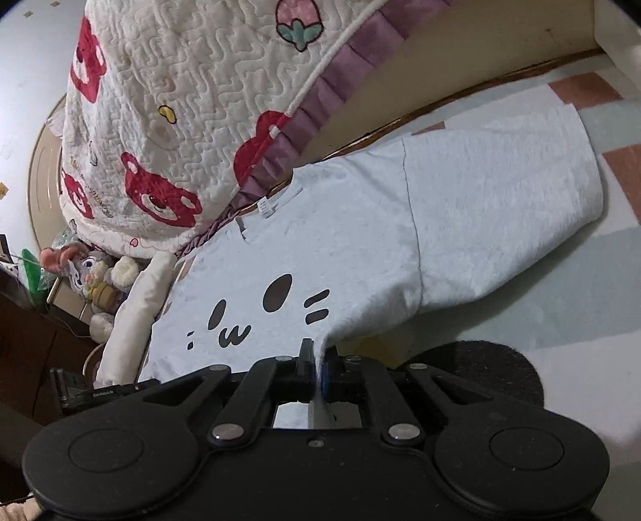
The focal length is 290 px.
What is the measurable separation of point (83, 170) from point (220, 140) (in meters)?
0.562

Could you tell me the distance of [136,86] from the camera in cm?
36.9

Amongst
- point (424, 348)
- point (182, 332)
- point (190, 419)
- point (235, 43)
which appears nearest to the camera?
point (190, 419)

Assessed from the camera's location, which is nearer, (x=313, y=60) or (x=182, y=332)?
(x=313, y=60)

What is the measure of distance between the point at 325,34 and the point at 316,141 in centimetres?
16.9

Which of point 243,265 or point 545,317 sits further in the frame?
point 243,265

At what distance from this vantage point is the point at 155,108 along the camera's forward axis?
0.407 m

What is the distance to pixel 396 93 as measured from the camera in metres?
0.313

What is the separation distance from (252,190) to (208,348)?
1.007 ft

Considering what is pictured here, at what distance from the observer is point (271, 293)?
0.328 metres

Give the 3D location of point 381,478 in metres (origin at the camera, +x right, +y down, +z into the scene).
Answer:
(0.012, 0.036, 0.045)

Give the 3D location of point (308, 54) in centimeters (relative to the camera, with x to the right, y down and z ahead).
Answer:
(-1.1, -27.5, 29.2)

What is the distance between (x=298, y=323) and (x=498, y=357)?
174mm

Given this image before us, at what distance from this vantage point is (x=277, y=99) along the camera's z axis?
361mm

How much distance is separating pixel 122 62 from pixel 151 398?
0.560 metres

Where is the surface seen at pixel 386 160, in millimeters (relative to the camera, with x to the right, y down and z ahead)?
(74, -127, 298)

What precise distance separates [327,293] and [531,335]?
0.561ft

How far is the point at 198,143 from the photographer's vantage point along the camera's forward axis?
1.528ft

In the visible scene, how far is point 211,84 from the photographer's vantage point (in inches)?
13.96

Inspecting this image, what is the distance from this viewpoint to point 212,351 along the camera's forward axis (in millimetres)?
352

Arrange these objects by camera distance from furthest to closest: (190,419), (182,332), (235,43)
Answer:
(182,332), (235,43), (190,419)

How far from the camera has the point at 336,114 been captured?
36.2 cm

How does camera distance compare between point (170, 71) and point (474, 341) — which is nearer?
point (474, 341)
